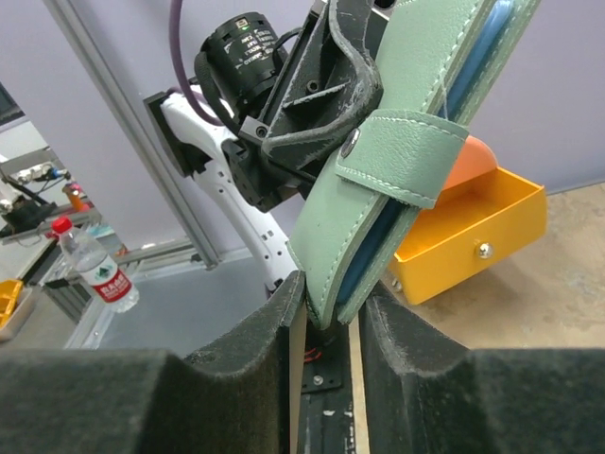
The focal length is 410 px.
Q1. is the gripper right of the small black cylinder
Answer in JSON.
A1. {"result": true}

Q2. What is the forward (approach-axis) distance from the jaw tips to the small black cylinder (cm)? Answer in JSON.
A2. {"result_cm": 18.5}

